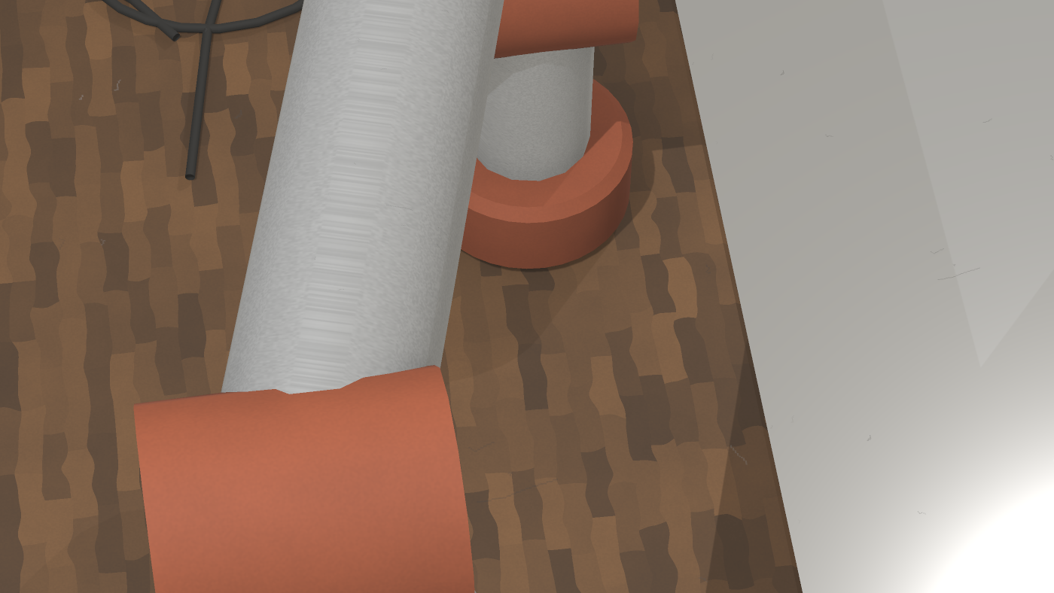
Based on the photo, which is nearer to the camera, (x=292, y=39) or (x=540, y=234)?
(x=540, y=234)

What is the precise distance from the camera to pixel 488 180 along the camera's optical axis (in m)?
1.13

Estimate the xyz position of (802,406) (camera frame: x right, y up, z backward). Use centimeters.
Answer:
(18.7, -7.5, -214.0)

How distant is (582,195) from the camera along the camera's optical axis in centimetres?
112.4

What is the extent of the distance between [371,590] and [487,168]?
0.52 meters

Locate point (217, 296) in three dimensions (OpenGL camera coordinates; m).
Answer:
(-0.112, 0.000, -1.138)

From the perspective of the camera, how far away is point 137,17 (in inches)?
47.78

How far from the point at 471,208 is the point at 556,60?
0.243 ft

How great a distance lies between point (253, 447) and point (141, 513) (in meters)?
0.47

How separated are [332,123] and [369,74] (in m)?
0.01

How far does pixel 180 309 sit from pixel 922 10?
1309 millimetres

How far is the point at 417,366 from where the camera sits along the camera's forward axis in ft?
2.15

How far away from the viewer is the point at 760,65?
2.32 meters

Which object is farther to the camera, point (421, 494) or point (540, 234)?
point (540, 234)

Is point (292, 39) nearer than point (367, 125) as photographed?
No

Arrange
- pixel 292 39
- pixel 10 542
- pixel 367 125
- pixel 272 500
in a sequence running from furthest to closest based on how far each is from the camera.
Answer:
pixel 292 39 → pixel 10 542 → pixel 367 125 → pixel 272 500

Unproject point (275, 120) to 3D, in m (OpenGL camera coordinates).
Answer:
(-0.095, 0.066, -1.188)

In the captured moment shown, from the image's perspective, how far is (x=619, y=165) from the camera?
1.13m

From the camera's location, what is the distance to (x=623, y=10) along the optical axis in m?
1.05

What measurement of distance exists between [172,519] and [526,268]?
53.1 cm

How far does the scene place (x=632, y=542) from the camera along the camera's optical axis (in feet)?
3.54

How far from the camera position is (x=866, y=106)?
229.9 centimetres

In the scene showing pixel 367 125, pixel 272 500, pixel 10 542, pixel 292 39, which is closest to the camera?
pixel 272 500
